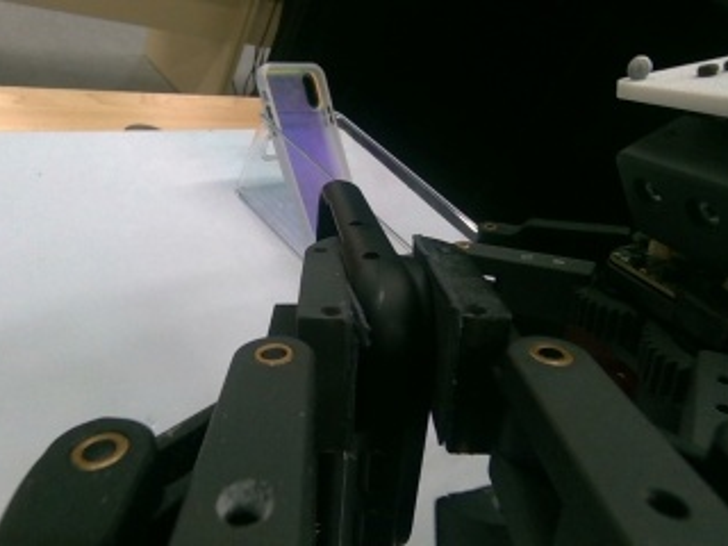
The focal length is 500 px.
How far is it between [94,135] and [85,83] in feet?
5.692

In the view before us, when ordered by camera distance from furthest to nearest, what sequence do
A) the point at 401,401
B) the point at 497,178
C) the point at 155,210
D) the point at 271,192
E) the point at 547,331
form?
the point at 497,178 > the point at 271,192 > the point at 155,210 > the point at 547,331 > the point at 401,401

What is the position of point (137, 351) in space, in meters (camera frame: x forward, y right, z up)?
(0.258, -0.122, -0.042)

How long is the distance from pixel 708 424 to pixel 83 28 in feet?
8.659

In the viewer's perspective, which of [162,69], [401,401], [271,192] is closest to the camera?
[401,401]

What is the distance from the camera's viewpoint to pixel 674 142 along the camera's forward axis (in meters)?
0.137

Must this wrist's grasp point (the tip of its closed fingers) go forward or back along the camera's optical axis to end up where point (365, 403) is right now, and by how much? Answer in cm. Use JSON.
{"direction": "back", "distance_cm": 2.2}

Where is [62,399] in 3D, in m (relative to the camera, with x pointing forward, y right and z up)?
(0.221, -0.141, -0.059)

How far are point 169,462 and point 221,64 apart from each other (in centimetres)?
215.4

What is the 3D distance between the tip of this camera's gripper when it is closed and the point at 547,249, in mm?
98

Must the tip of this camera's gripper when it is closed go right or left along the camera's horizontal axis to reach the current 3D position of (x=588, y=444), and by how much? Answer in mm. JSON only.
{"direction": "right", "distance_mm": 22}

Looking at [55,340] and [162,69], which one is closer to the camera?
[55,340]

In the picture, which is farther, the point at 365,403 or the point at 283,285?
the point at 283,285

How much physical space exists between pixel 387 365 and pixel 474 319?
1.9cm

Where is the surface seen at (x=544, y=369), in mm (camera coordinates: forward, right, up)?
(69, 25, -13)

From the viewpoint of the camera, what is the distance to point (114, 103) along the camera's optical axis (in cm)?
46.9

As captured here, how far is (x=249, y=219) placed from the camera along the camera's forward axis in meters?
0.394

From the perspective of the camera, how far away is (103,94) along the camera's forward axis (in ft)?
1.551

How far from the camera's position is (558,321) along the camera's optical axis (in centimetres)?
16.3

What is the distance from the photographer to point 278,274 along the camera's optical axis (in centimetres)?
36.1

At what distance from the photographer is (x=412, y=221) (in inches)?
19.59

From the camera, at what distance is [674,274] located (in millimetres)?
146

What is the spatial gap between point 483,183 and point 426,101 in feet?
0.774

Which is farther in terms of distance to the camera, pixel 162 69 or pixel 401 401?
pixel 162 69

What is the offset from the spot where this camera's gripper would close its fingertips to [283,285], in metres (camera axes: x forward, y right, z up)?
(0.242, -0.061, -0.007)

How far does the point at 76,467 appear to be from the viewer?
0.055 metres

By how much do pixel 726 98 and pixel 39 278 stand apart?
0.303m
